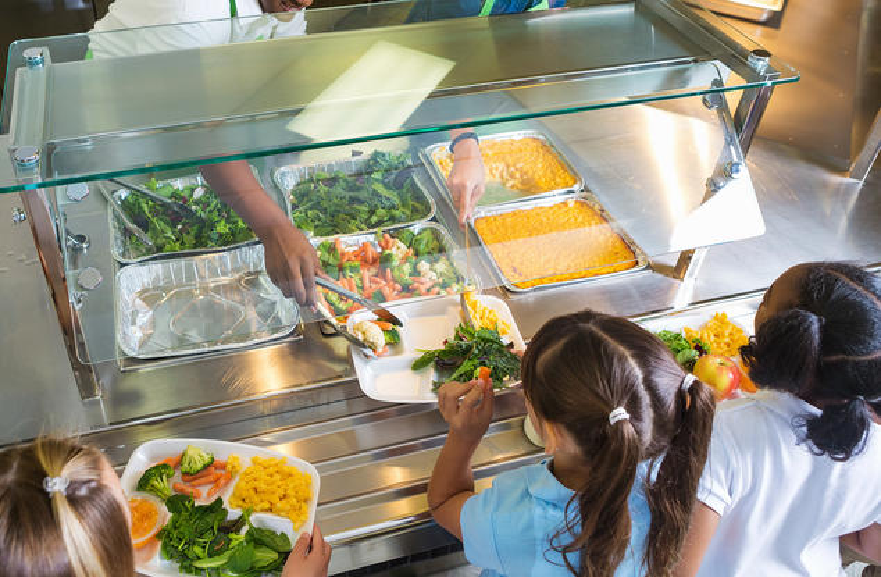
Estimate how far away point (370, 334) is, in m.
1.76
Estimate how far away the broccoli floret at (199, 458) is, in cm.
154.0
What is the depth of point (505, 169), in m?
1.75
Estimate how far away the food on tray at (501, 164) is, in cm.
179.2
